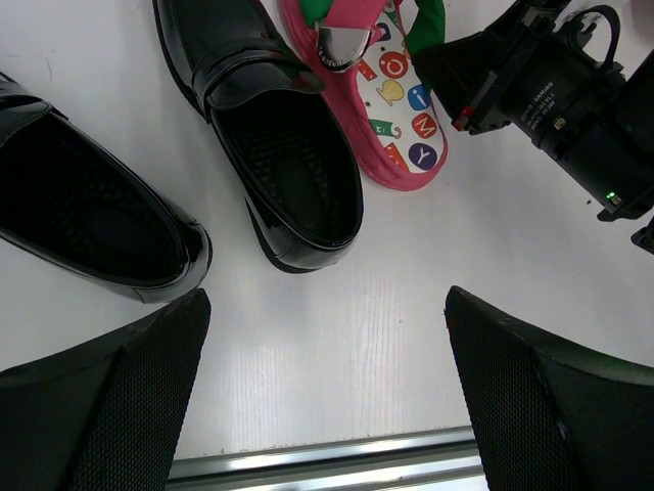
<question>Right or left: which way to slide the gripper toward the black dress shoe at (x=76, y=209)?</question>
<answer>left</answer>
<question>Where along the depth axis is the black dress shoe at (x=76, y=209), counting from the camera? A rough figure will do.</question>
<answer>11 inches</answer>
